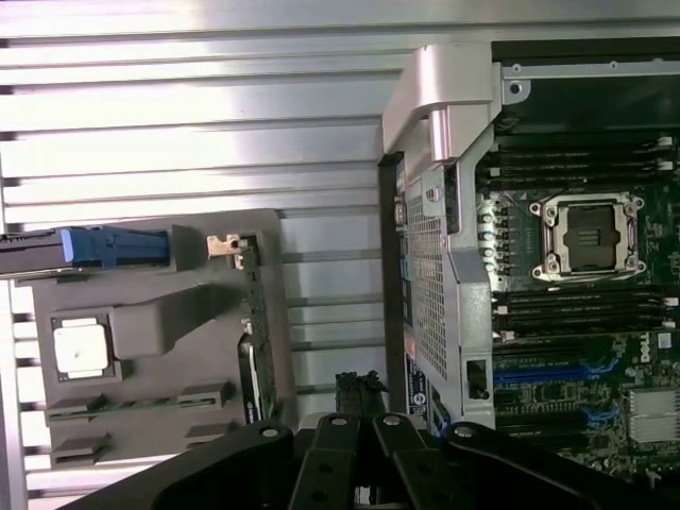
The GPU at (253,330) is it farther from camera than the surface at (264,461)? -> yes
